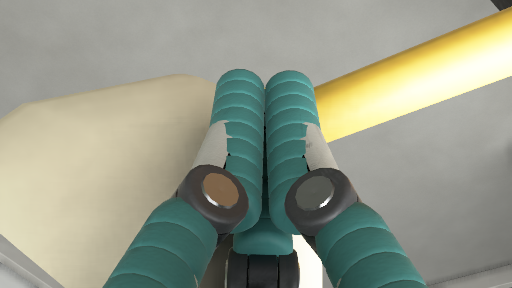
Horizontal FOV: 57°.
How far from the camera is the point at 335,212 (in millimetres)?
86

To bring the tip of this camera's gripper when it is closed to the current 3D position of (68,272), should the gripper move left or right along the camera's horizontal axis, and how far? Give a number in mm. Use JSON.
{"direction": "left", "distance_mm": 43}

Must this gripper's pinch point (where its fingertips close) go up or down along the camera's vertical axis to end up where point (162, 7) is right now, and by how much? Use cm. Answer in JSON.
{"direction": "up", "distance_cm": 38.4}

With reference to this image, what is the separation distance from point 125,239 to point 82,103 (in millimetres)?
50

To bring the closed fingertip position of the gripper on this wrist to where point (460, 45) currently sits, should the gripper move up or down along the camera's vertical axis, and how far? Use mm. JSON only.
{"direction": "up", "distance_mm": 26}

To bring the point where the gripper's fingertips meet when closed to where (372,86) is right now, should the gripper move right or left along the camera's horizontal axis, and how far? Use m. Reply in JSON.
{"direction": "right", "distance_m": 0.039}

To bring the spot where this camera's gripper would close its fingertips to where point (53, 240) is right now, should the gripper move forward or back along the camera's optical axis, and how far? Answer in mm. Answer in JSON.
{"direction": "back", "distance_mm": 25}

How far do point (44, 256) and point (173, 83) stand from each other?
0.07 m

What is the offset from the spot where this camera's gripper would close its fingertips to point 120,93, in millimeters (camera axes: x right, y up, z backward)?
(-45, 9, -18)

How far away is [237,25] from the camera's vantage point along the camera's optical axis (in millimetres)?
1389

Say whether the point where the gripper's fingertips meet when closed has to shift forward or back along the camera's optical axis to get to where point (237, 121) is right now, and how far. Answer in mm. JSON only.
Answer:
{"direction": "back", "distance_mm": 17}

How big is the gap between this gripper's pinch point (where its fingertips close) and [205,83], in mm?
39

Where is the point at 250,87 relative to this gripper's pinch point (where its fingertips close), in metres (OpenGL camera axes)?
(-0.004, 0.008, 0.006)

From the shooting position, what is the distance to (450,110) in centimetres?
159.5

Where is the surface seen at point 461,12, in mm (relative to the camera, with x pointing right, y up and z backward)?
(592, 379, -1362)

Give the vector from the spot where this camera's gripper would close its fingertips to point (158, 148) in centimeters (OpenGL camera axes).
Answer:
(-2.8, -0.8, 0.5)

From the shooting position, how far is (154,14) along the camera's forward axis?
1366 millimetres

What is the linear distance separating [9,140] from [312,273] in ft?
0.31

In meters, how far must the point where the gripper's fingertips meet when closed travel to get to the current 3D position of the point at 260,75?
1.39

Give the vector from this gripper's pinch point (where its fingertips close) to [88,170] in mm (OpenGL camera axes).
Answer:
(-43, -13, 15)
